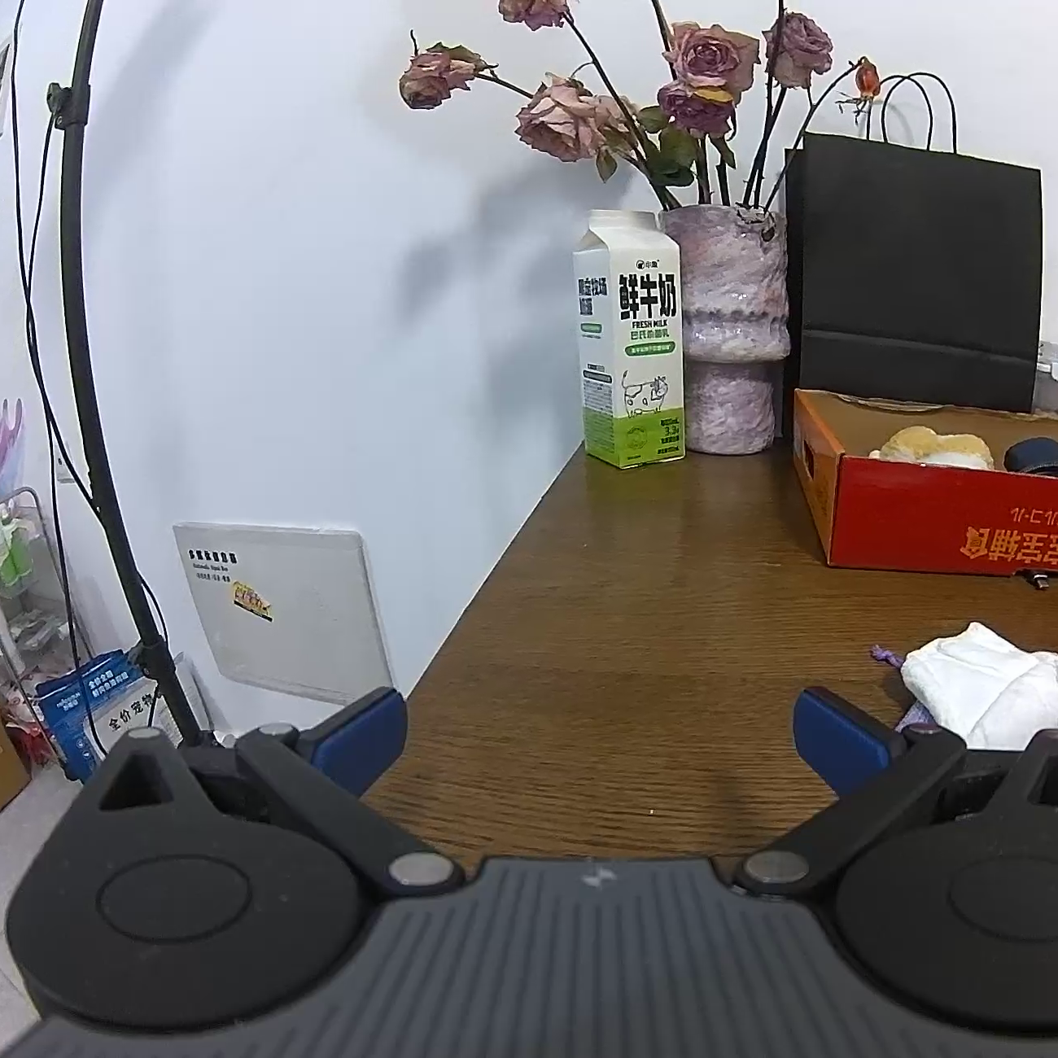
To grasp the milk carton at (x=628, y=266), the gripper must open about 9 cm.
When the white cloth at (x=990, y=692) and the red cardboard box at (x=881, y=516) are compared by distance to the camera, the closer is the white cloth.
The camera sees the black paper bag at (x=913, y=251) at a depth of 47 cm.
